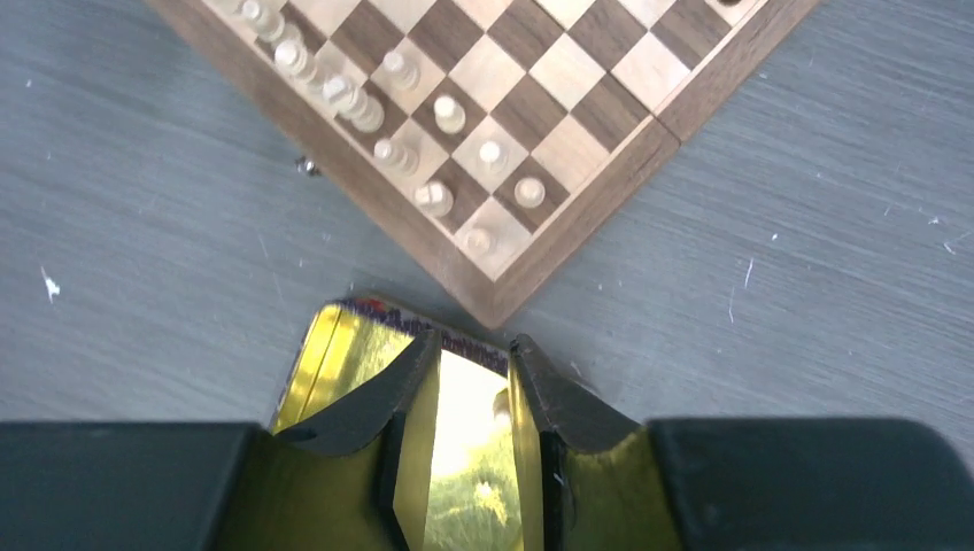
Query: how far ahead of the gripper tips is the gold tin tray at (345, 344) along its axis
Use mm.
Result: About 83 mm
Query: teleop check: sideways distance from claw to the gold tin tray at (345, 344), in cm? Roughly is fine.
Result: Left by 8 cm
